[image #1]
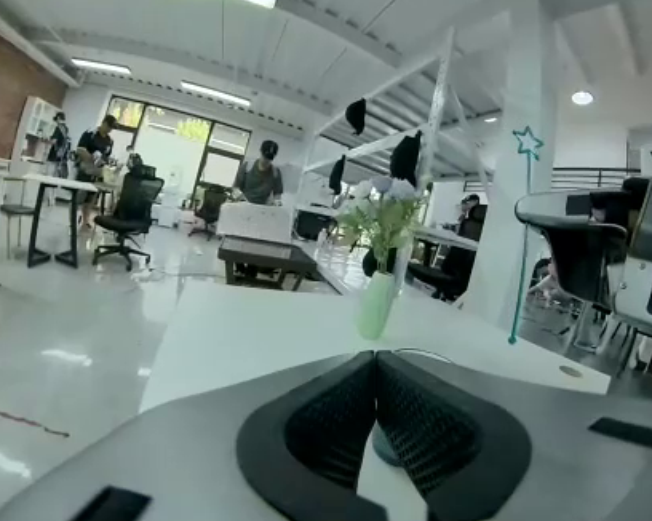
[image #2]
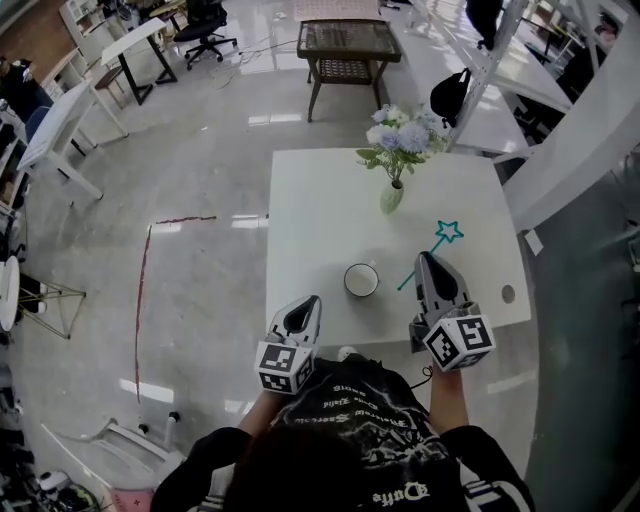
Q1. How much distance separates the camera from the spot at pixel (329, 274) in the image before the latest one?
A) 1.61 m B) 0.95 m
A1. A

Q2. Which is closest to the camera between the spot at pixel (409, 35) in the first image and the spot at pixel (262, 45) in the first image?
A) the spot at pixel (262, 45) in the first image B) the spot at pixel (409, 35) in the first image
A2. B

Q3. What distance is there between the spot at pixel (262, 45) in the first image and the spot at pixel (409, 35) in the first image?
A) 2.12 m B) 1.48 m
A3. A

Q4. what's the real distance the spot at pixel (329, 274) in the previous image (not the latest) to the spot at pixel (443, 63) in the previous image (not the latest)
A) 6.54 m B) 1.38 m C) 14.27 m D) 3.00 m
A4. B

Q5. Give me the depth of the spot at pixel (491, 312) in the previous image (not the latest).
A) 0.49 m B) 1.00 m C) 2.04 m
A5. B

